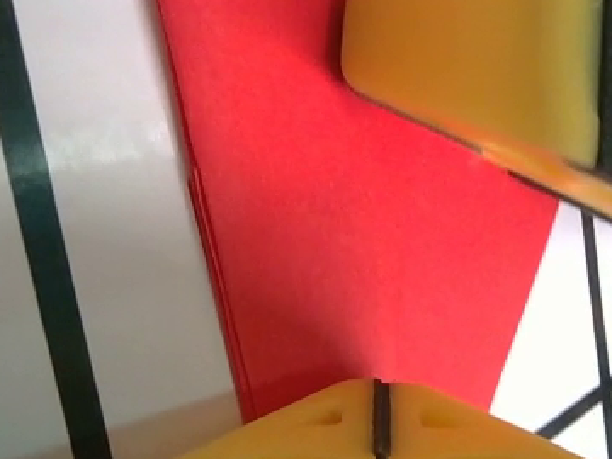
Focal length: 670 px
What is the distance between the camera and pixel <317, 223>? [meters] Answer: 0.095 m
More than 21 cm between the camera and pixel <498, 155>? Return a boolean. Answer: false
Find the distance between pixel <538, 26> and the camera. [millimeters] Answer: 68 mm
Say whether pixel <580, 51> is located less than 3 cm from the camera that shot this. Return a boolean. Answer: false
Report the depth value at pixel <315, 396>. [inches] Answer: 3.4 in
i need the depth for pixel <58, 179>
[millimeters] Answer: 76 mm
